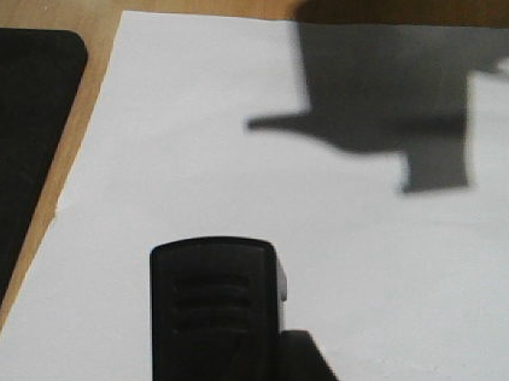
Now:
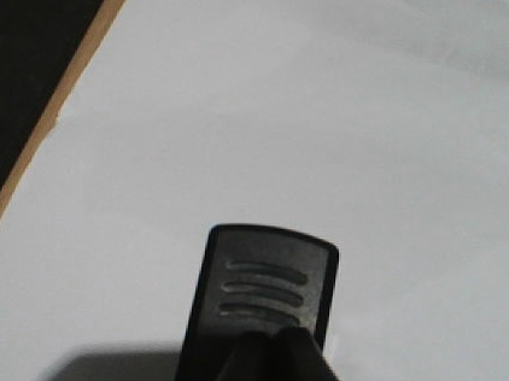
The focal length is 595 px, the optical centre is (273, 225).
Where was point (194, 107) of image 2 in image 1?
[163, 171]
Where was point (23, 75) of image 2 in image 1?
[16, 175]
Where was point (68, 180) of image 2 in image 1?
[67, 252]
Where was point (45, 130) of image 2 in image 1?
[45, 219]
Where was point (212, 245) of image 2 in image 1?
moved
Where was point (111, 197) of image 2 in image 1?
[106, 258]
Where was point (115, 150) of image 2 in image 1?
[103, 219]
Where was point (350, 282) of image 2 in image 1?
[319, 285]
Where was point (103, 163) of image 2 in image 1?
[94, 232]
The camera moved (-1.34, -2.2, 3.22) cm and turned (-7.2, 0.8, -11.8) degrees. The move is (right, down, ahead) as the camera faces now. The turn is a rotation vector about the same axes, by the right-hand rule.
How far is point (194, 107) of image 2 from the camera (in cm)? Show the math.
In image 1: (163, 171)
Lens distortion: small
Corrected for the turn = (163, 171) rotated by (7.2, -0.8, 11.8) degrees = (173, 72)
Shift in y = 72 - 107 = -35 px
Pixels from centre = 72 - 225 = -153 px
Depth = (focal length × move down - pixels from centre × move ahead) / shift = (595 × (-2.2) - (-153) × 3.22) / (-35) = (-1309 - (-492.66)) / (-35) = -816.34 / (-35) = 23.3 cm
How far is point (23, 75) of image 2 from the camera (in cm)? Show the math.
In image 1: (16, 175)
Lens distortion: small
Corrected for the turn = (16, 175) rotated by (7.2, -0.8, 11.8) degrees = (24, 44)
Shift in y = 44 - 75 = -31 px
Pixels from centre = 44 - 225 = -181 px
Depth = (focal length × move down - pixels from centre × move ahead) / shift = (595 × (-2.2) - (-181) × 3.22) / (-31) = (-1309 - (-582.82)) / (-31) = -726.18 / (-31) = 23.4 cm
